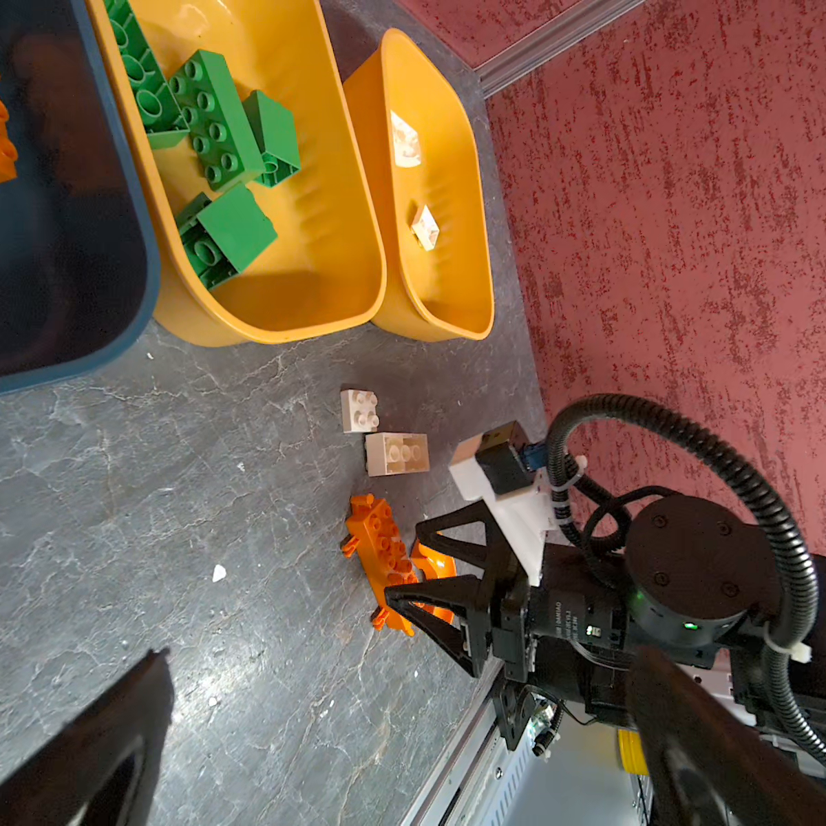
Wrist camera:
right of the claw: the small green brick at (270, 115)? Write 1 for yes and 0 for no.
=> 0
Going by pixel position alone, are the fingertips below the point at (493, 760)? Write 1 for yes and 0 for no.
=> 0.
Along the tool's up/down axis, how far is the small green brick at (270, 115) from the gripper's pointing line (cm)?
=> Up by 11.2 centimeters.
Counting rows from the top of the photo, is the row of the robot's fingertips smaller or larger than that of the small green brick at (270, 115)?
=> Larger.
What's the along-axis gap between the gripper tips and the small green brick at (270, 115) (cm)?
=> 29.1 centimeters.
